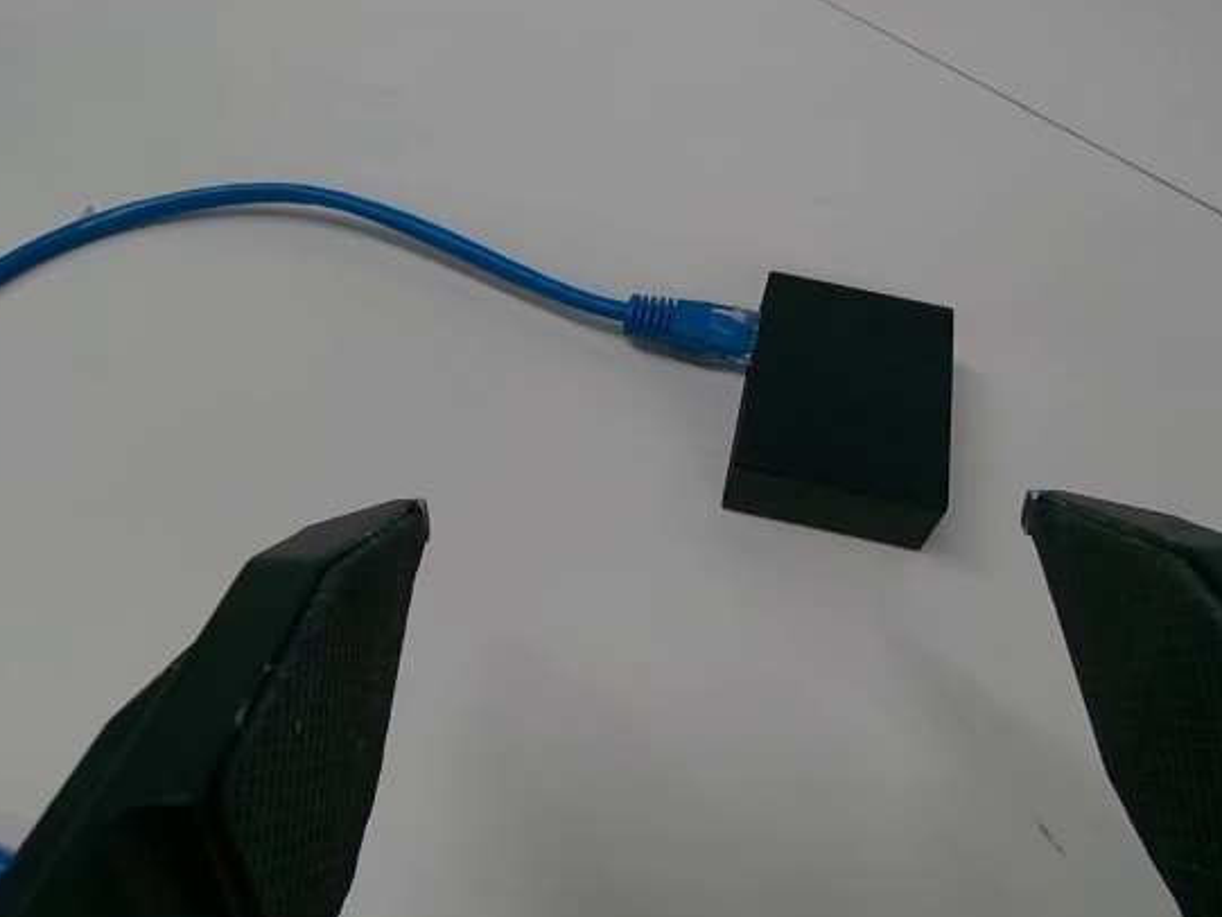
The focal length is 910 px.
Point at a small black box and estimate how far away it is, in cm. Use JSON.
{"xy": [843, 428], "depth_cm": 16.9}
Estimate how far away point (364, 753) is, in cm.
8.1
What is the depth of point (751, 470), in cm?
16.4
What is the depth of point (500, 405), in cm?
18.9
